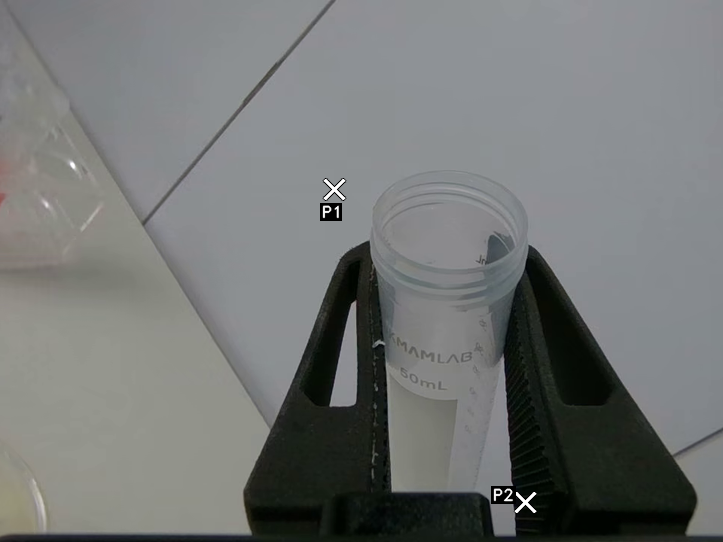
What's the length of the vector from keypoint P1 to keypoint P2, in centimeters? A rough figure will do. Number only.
30

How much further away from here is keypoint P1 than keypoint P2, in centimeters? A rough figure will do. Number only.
27

